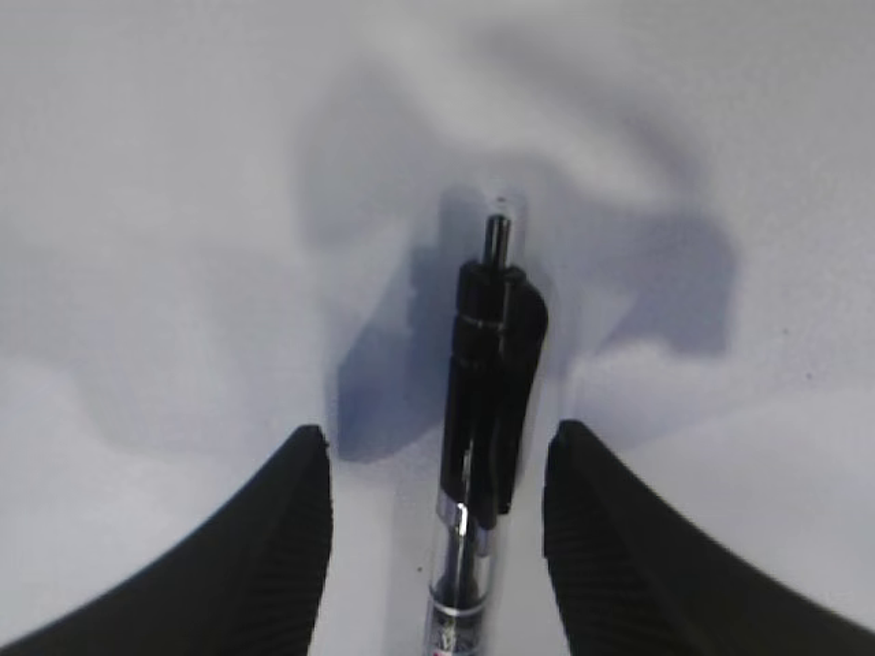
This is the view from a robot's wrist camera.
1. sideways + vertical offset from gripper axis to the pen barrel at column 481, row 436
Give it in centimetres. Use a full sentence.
The in-plane displacement between the gripper axis and the pen barrel at column 481, row 436 amounts to 0.9 centimetres to the right and 0.2 centimetres up.
